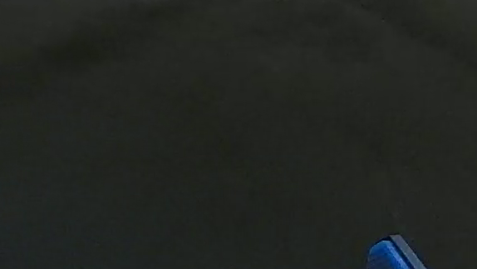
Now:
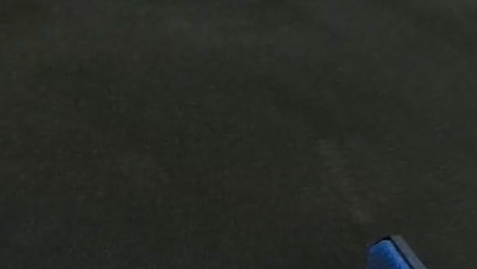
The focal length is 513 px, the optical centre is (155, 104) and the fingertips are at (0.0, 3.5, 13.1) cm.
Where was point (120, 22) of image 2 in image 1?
[210, 55]
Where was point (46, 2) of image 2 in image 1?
[137, 28]
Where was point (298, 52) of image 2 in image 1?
[362, 90]
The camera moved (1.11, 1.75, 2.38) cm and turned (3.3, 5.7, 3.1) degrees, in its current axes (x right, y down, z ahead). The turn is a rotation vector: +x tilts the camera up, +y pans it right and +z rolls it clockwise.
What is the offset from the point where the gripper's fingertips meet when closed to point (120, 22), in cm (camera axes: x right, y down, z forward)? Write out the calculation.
Match in image 1: (210, 55)
Lens distortion: small
With the camera's turn undone = (210, 55) rotated by (-3.3, -5.7, -3.1) degrees = (157, 83)
Shift in y = 83 - 22 = 61 px
Pixels from centre = 83 - 104 = -21 px
Depth = (focal length · move down - pixels from centre · move ahead) / shift = (513 · 1.75 - (-21) · 2.38) / 61 = (897.75 - (-49.98)) / 61 = 947.73 / 61 = 15.5 cm
Right of the camera = (x - centre x) · depth / focal length = (120 - 155) · 15.5 / 513 = -1.1 cm
Down from the camera = (y - centre y) · depth / focal length = (22 - 104) · 15.5 / 513 = -2.5 cm
Offset = (right, down, depth) - fingertips = (-1.1, -2.5, 15.5) - (0.0, 3.5, 13.1) = (-1.1, -6.0, 2.4) cm
Is that point where the fingertips would close? no
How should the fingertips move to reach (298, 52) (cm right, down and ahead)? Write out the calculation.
Match in image 1: (362, 90)
Lens distortion: noticeable, but triangulation still works here
With the camera's turn undone = (362, 90) rotated by (-3.3, -5.7, -3.1) degrees = (304, 110)
Shift in y = 110 - 52 = 58 px
Pixels from centre = 110 - 104 = 6 px
Depth = (focal length · move down - pixels from centre · move ahead) / shift = (513 · 1.75 - 6 · 2.38) / 58 = (897.75 - 14.28) / 58 = 883.47 / 58 = 15.2 cm
Right of the camera ≈ 4.4 cm
Down from the camera ≈ -1.6 cm
Offset = (right, down, depth) - fingertips = (4.4, -1.6, 15.2) - (0.0, 3.5, 13.1) = (4.4, -5.1, 2.1) cm
Is that point where the fingertips would close? no
